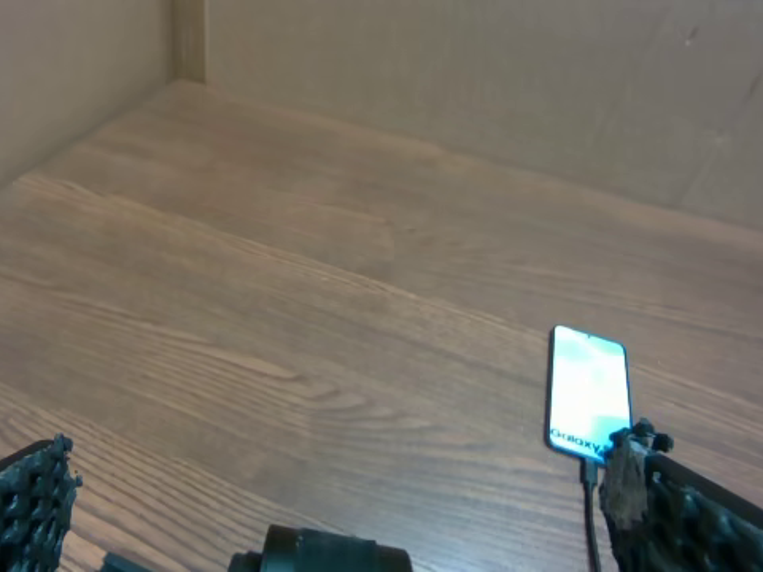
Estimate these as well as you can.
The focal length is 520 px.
Seen from the camera, the phone lies at a depth of 0.503 meters.
The phone is approximately 0.082 meters in width.
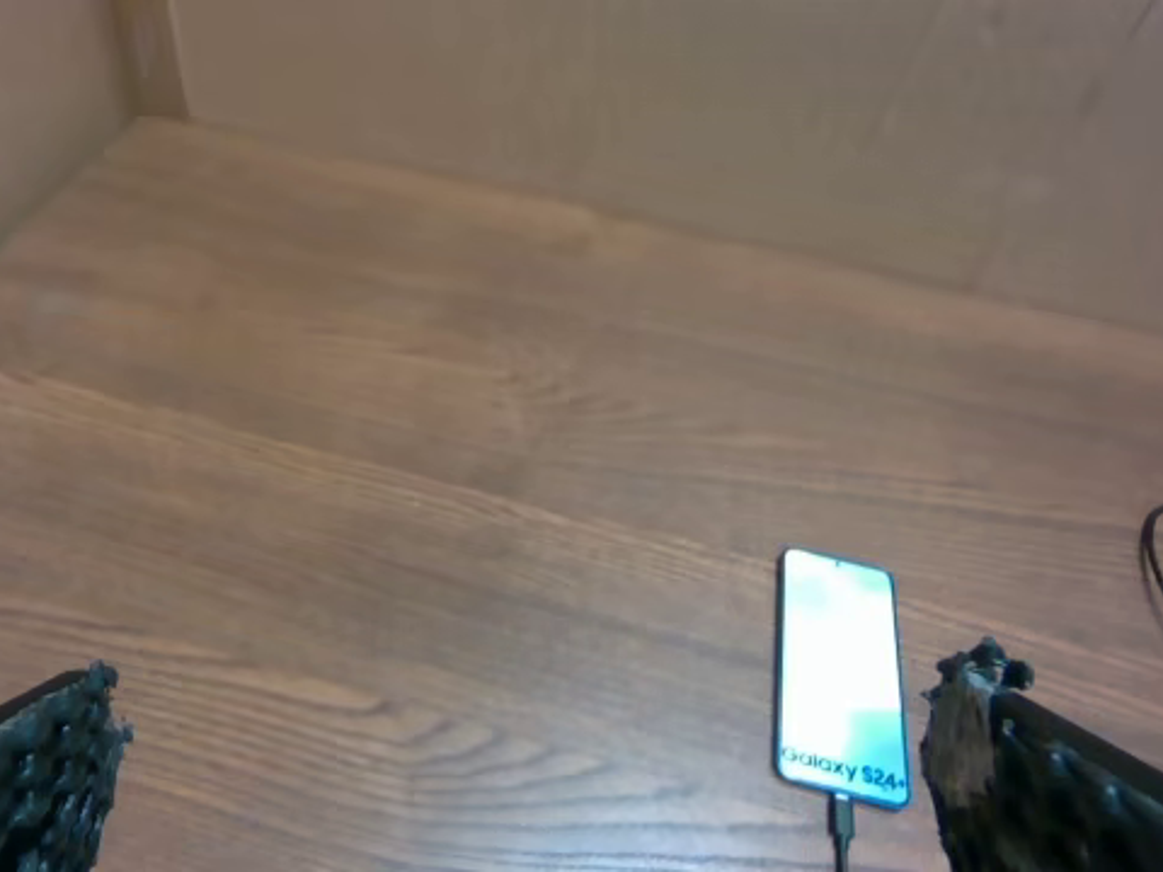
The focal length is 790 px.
Seen from the camera, the phone lies at a depth of 0.458 meters.
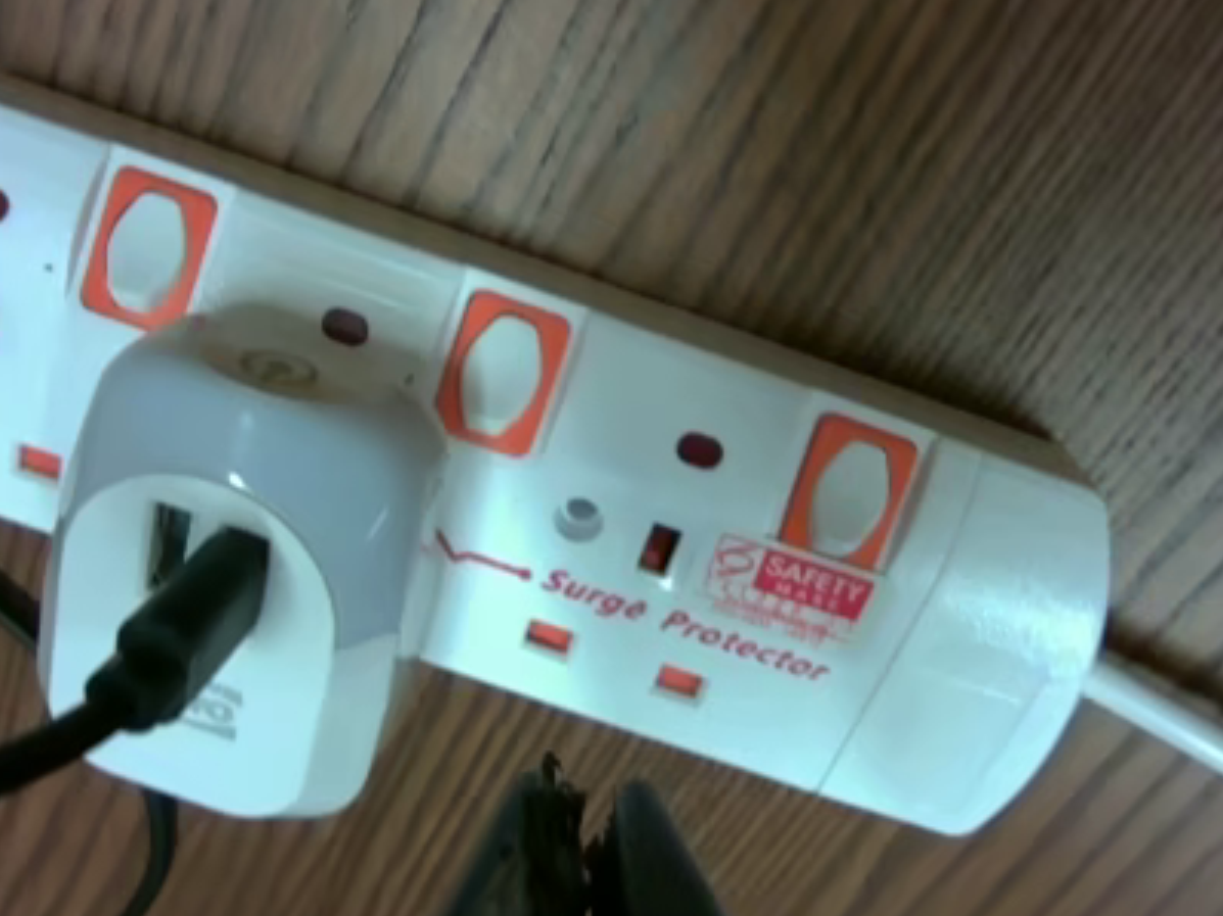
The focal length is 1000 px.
Seen from the camera, the orange-framed switch at (856, 467) lies at a depth of 0.146 meters.
